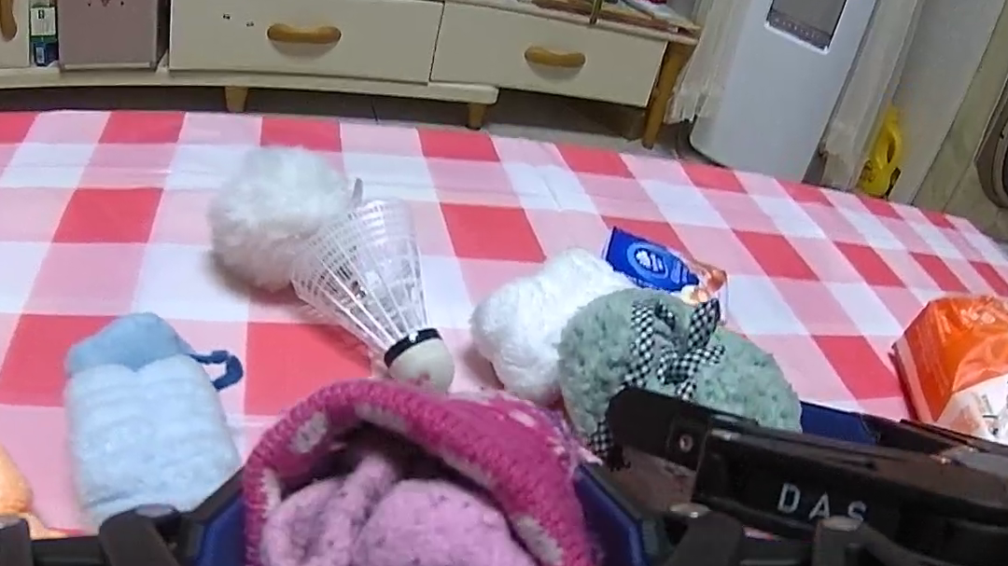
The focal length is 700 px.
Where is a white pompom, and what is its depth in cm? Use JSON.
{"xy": [281, 197], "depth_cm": 28.3}
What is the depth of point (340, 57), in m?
1.232
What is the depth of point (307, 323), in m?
0.298
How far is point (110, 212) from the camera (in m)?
0.332
